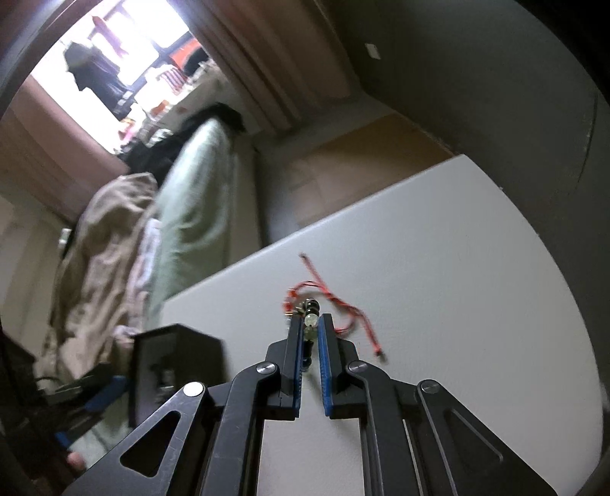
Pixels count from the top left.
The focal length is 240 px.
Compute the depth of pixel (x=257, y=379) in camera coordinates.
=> Roughly 2.7 inches
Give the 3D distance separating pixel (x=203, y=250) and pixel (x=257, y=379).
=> Roughly 18.9 inches
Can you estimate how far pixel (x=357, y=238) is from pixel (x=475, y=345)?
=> Roughly 5.3 inches
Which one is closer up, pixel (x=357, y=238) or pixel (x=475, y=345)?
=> Pixel (x=475, y=345)
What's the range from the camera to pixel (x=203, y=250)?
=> Roughly 19.4 inches
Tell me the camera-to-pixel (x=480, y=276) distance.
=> Roughly 5.4 inches
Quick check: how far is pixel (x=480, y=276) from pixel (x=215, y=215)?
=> Roughly 24.6 inches
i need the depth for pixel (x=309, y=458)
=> Roughly 5.2 inches
